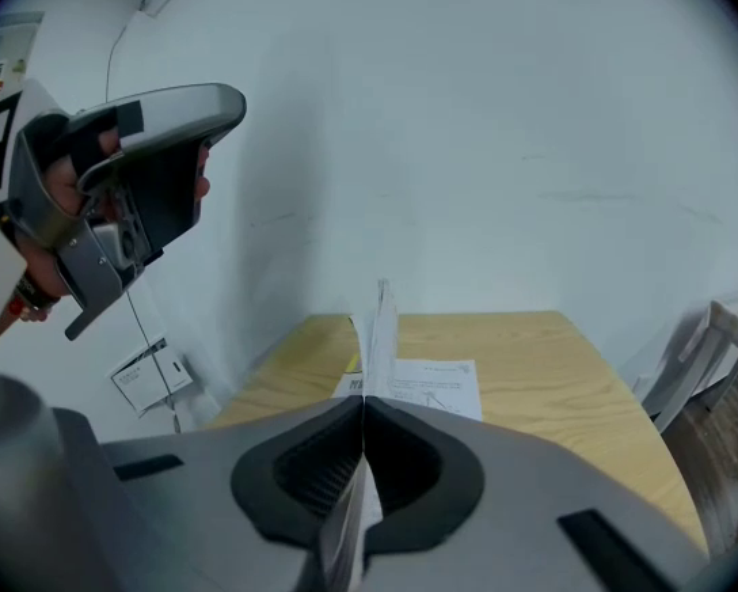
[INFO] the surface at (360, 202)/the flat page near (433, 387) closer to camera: the flat page near (433, 387)
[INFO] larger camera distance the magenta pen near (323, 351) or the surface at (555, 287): not in frame
